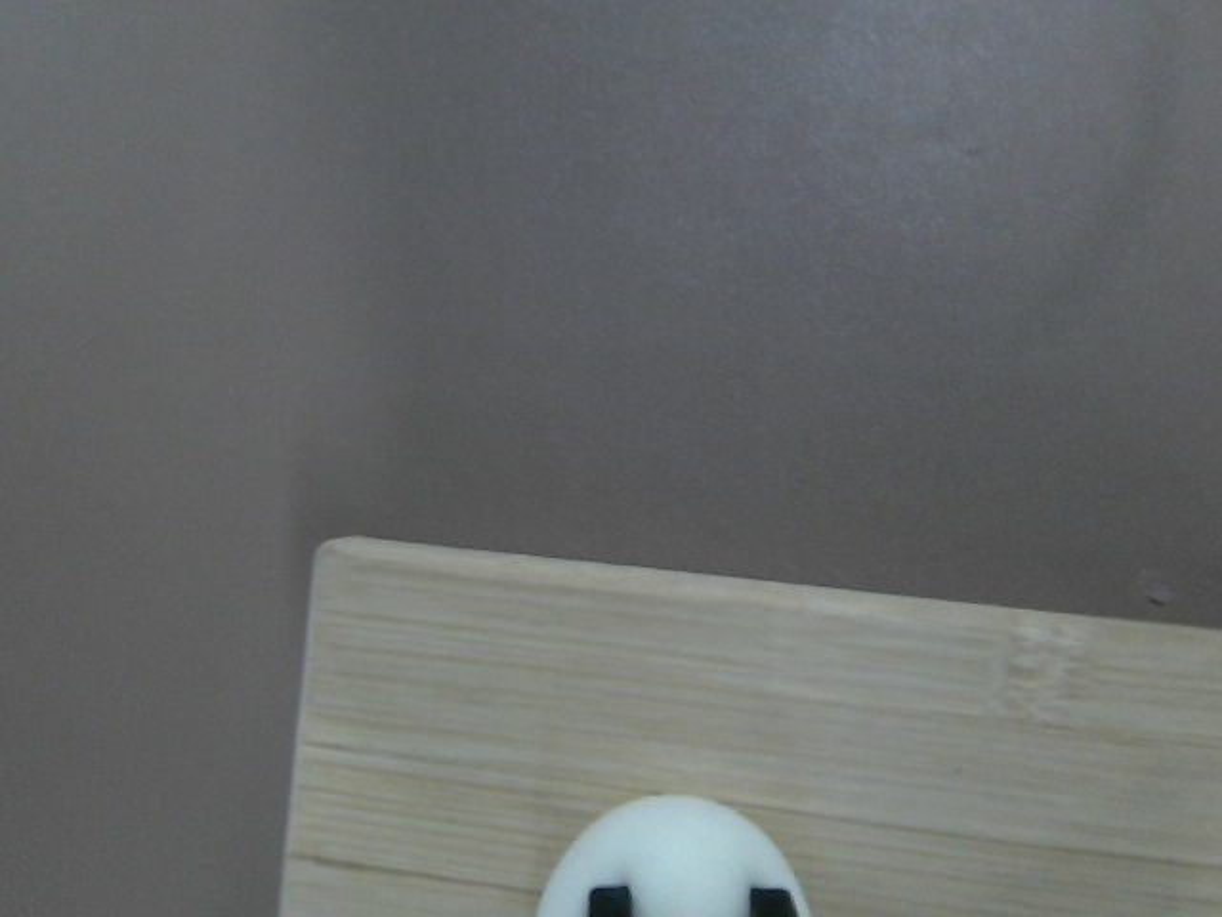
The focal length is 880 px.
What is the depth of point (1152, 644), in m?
0.166
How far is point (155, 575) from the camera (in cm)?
20.4
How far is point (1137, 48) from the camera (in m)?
0.186
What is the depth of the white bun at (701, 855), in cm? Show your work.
Actual size ~ 4.1 cm
Edges: (562, 855), (783, 855)
Size in pixels = 783 - 562 = 221 px
Distance from the camera = focal length * actual size / size in pixels = 880 * 4.1 / 221 = 16.3 cm
